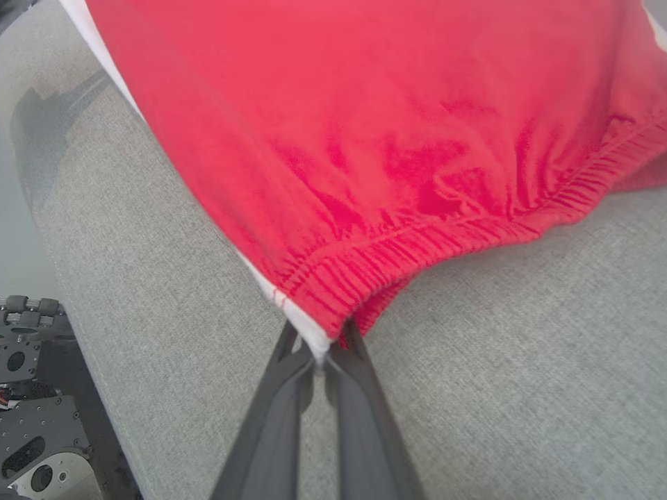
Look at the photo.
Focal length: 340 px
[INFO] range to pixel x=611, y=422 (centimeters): 11.1
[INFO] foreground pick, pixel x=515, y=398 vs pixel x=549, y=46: pixel x=515, y=398
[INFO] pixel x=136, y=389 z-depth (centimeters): 14.1
